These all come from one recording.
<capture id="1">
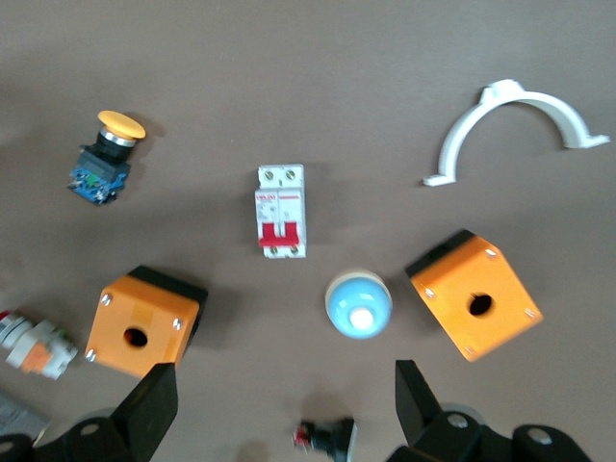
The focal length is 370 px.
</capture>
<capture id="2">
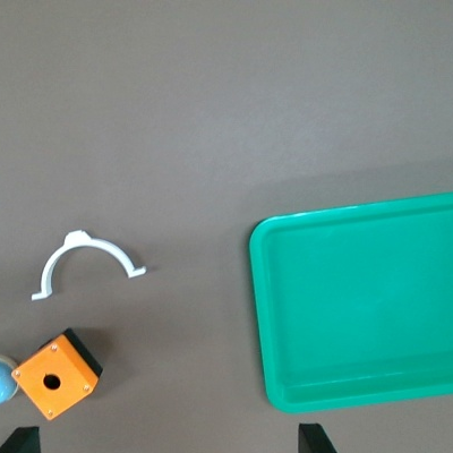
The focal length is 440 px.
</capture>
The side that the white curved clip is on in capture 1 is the right.
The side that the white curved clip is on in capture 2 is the left.
